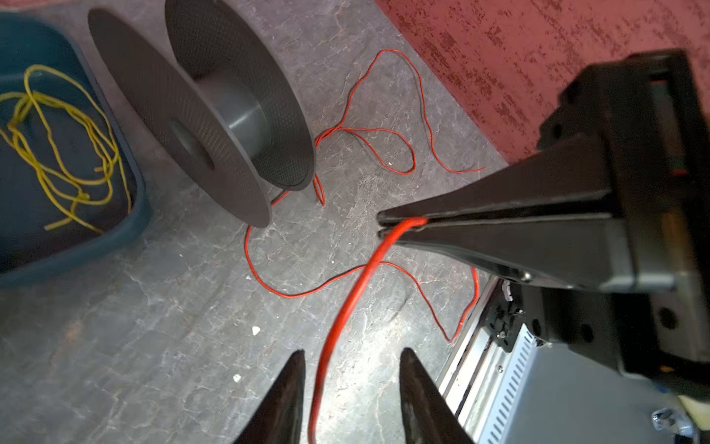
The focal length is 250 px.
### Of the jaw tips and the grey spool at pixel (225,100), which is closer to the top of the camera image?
the grey spool at pixel (225,100)

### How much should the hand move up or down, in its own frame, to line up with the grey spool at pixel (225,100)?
up: 77 mm

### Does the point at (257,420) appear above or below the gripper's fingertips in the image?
below

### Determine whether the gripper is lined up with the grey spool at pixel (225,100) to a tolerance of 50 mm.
no

